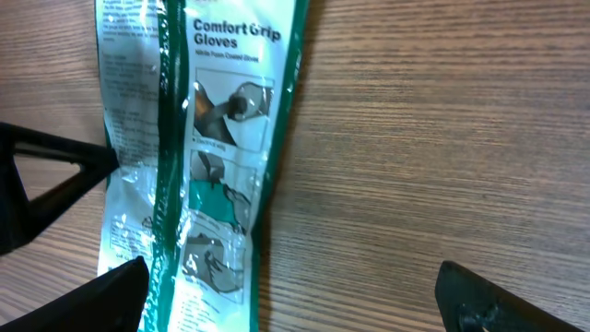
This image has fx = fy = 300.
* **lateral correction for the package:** left
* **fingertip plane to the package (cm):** 10.7
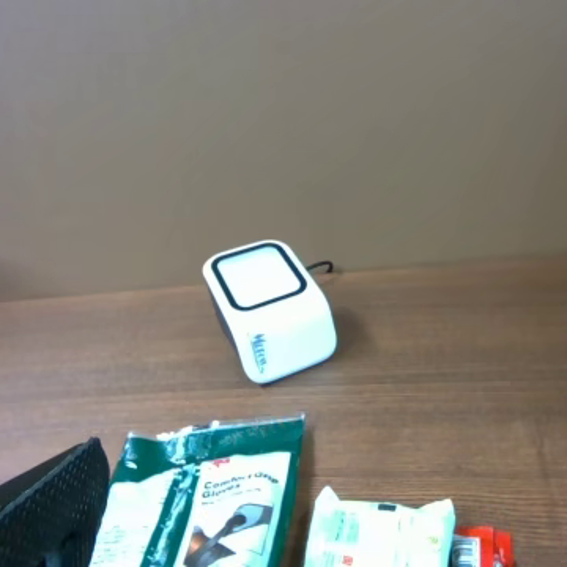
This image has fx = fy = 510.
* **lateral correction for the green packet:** left
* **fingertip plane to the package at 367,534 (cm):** 11.7
